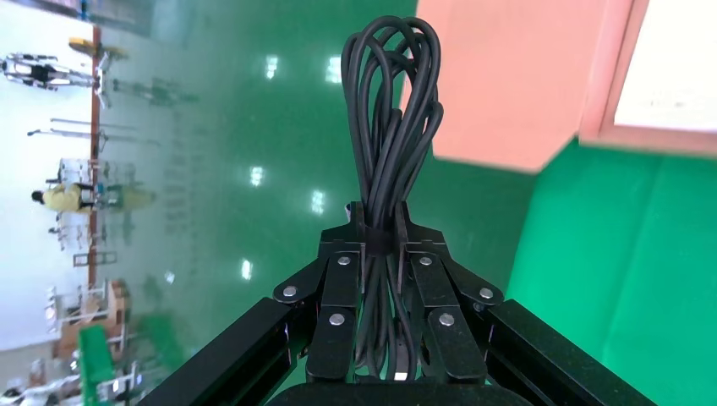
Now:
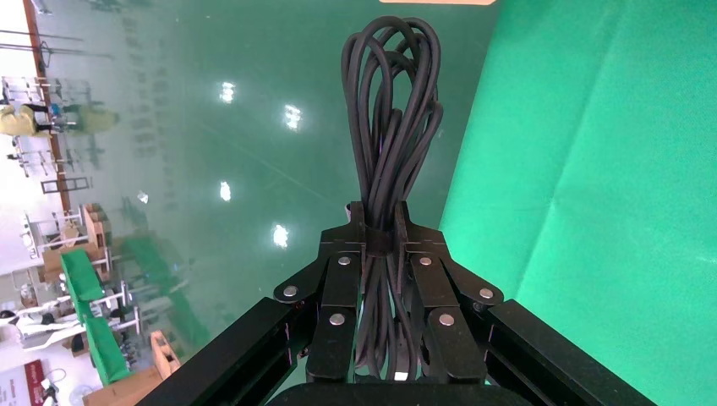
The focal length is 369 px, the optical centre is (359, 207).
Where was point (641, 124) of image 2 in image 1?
[688, 280]
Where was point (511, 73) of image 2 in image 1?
[555, 218]
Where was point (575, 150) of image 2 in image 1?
[624, 296]
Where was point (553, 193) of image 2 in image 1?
[605, 334]
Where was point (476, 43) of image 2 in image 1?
[520, 189]
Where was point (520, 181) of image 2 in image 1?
[569, 318]
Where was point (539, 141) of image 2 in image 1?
[586, 283]
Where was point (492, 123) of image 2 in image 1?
[538, 260]
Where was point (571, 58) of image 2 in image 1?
[612, 213]
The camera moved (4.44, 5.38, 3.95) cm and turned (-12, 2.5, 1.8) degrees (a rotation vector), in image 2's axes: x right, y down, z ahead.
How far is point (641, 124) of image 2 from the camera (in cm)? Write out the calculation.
In image 1: (688, 280)
Lens distortion: small
Corrected for the turn = (688, 280) rotated by (12, -2.5, -1.8) degrees = (656, 191)
Parallax in y = 191 - 124 = 67 px
Pixels from centre = 191 - 207 = -16 px
Depth = (focal length * move down - pixels from centre * move ahead) / parallax = (369 * 5.38 - (-16) * 3.95) / 67 = (1985.22 - (-63.2)) / 67 = 2048.42 / 67 = 30.6 cm
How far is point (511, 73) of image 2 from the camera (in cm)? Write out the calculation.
In image 1: (555, 218)
Lens distortion: small
Corrected for the turn = (555, 218) rotated by (12, -2.5, -1.8) degrees = (537, 135)
Parallax in y = 135 - 73 = 62 px
Pixels from centre = 135 - 207 = -72 px
Depth = (focal length * move down - pixels from centre * move ahead) / parallax = (369 * 5.38 - (-72) * 3.95) / 62 = (1985.22 - (-284.4)) / 62 = 2269.62 / 62 = 36.6 cm
